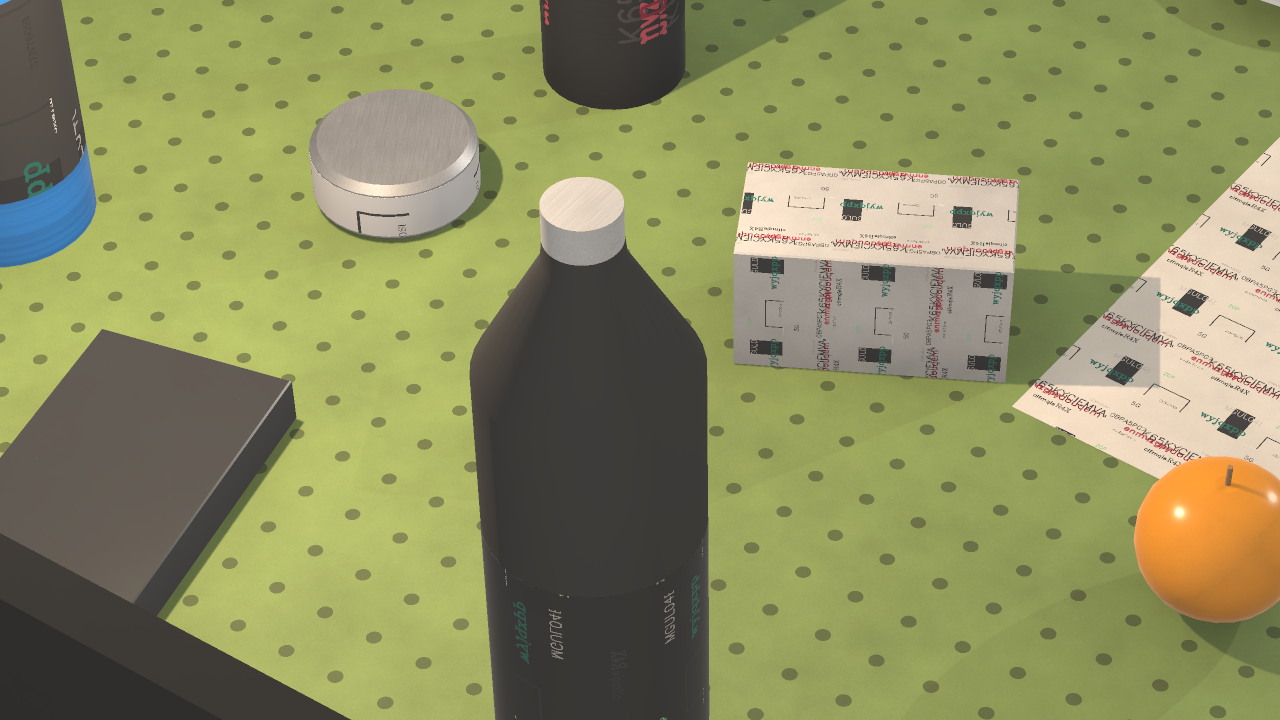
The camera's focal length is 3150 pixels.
Depth estimate for the can at (395, 163), please.
Answer:
Roughly 1.57 meters.
Let me know the depth of the box at (875, 272).
Answer:
Roughly 1.46 meters.
What's the distance to the bottle at (593, 480) from the camera position?
Answer:
Roughly 1.14 meters.
What's the depth of the spot at (706, 475) in this frame?
Answer:
Roughly 1.19 meters.
how far away is the spot at (222, 495) from the camera in this shot
Answer:
Roughly 1.43 meters.
Does the gap between the lens and the spot at (505, 345) exceed 2.7 meters? Write 1 for yes and 0 for no.
Answer:
0
Find the real distance, not the image one, between the can at (395, 163) and the bottle at (593, 480).
Answer:
Roughly 0.46 meters.
What's the distance from my viewpoint to the spot at (764, 211)?
Answer:
Roughly 1.48 meters.
